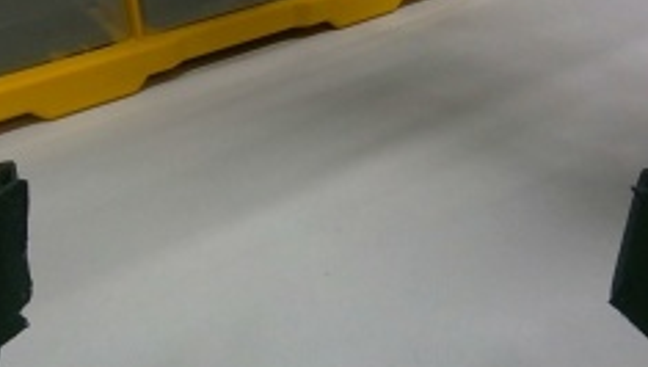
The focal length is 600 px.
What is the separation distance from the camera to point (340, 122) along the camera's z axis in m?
0.30

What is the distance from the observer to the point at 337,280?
0.21 m

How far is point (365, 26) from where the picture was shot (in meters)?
0.39

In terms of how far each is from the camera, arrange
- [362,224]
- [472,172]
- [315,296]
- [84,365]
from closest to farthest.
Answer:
[84,365]
[315,296]
[362,224]
[472,172]

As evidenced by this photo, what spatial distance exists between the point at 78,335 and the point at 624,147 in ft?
0.81

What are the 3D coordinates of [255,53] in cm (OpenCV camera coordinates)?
(-4.2, -7.9, 35.9)

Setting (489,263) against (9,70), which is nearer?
(489,263)

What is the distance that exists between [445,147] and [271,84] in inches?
4.11

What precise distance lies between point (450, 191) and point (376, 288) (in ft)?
0.21

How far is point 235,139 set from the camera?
28.4 centimetres

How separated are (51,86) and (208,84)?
8.4 centimetres

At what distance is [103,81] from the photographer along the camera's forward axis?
0.30m

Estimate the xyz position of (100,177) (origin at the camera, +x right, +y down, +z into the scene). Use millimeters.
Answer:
(-99, -2, 257)

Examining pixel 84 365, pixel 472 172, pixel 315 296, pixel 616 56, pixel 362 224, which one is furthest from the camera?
pixel 616 56

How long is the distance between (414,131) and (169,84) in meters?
0.14

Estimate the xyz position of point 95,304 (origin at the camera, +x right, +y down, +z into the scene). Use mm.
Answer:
(-79, 42, 201)

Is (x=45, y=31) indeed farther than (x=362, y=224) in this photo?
Yes

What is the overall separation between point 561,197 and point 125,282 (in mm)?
176

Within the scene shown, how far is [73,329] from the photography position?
192 mm

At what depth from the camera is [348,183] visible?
259 mm

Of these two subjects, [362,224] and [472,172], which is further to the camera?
[472,172]

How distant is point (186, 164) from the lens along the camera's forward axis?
0.27 meters

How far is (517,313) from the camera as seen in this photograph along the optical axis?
0.20 meters
